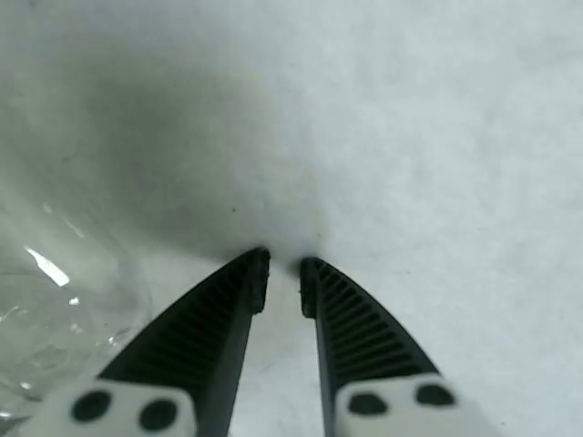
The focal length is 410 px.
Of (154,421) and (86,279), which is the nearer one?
(154,421)

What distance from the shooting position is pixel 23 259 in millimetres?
132

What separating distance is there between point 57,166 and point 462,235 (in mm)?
125

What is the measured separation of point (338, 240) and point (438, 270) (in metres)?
0.036

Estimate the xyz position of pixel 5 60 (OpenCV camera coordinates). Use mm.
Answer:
(-73, -39, 101)

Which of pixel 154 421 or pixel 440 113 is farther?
pixel 440 113

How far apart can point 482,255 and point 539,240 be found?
0.68 inches

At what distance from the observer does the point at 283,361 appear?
0.580 feet

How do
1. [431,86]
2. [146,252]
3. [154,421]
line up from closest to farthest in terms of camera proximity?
[154,421] < [431,86] < [146,252]

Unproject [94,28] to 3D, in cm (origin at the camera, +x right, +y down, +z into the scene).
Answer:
(-5.0, -4.6, 10.0)

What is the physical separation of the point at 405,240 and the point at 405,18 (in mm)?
67

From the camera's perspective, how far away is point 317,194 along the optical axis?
0.408ft

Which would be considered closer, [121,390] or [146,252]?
[121,390]

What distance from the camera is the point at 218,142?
11.6 centimetres

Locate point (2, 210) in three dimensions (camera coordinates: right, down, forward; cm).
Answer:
(-8.8, -0.2, 12.0)

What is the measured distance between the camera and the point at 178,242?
0.461 feet

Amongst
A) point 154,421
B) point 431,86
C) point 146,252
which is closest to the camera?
point 154,421

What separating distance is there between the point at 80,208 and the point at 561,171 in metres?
0.143

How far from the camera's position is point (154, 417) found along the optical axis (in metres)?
0.074

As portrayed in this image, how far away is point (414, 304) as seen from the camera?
0.491ft

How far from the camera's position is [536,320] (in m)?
0.151

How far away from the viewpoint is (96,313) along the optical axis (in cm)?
14.6

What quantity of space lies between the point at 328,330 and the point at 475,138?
0.064 metres
